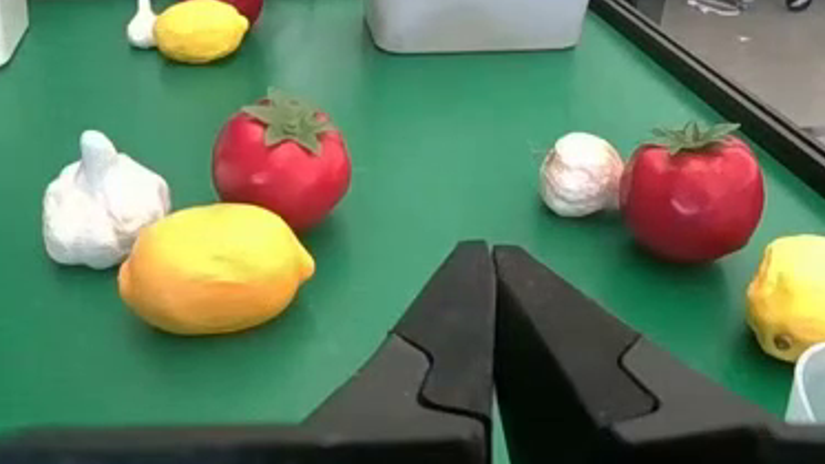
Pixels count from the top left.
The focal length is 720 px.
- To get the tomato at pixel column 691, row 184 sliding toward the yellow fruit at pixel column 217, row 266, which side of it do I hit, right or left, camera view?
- right
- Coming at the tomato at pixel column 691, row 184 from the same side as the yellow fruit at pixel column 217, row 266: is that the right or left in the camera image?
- left
